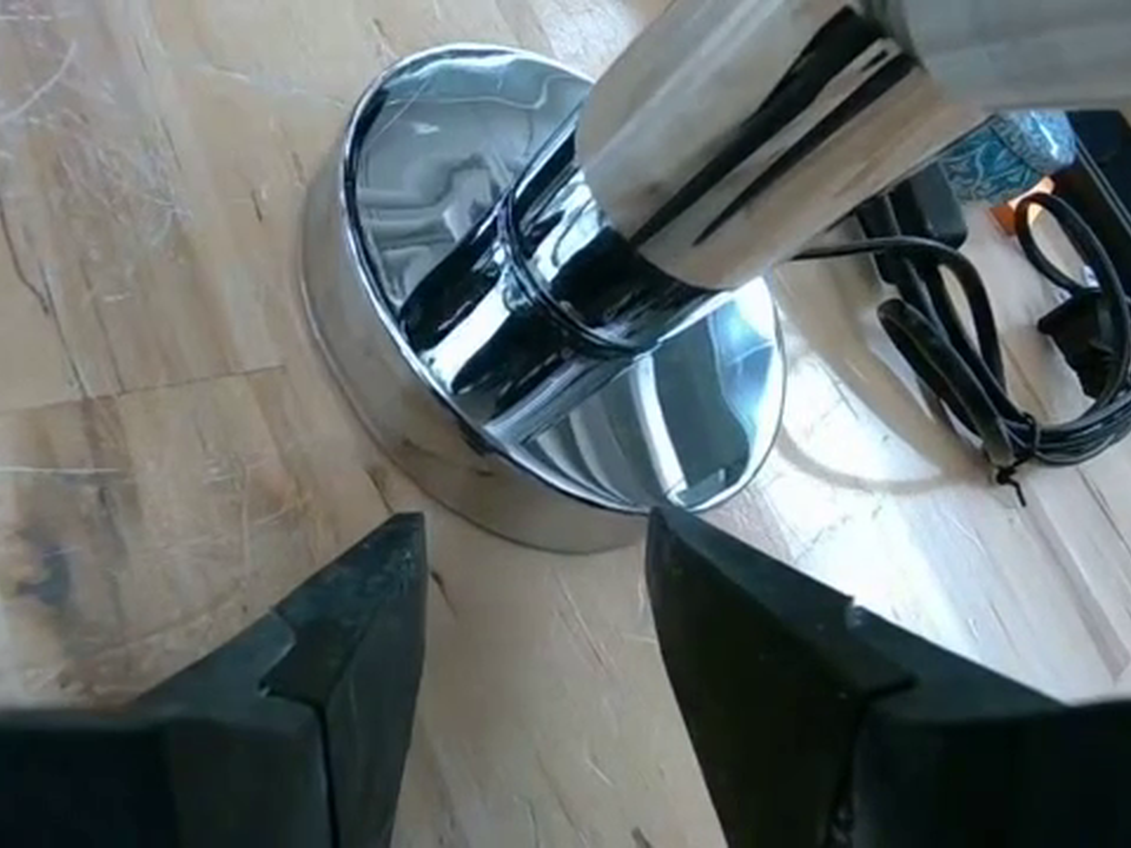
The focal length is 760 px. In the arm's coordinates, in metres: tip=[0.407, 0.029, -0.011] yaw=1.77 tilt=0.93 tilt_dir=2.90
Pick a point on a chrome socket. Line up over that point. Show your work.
Chrome socket: pixel (533, 354)
Going straight down, the gripper lands at: (506, 577)
Gap right in the picture ≈ -0.010 m (as if seen from straight overhead; perspective puts the point's pixel right of the landing spot)
Gap up in the picture ≈ 0.026 m
Picture right, in the arm's axes = (cos(yaw), sin(yaw)) = (cos(1.77), sin(1.77)) = (-0.198, 0.980)
Picture up, in the arm's axes = (-sin(yaw), cos(yaw)) = (-0.980, -0.198)
Move = gap right * picture right + gap up * picture up = -0.010 * (-0.198, 0.980) + 0.026 * (-0.980, -0.198) = (-0.024, -0.015) m
New position = tip + move = (0.407, 0.029) + (-0.024, -0.015) = (0.383, 0.014) m
Length of the move = sqrt((-0.024)^2 + (-0.015)^2) = 0.028 m
Already lined up (within 0.02 m)? 0.028 >= 0.02, so no
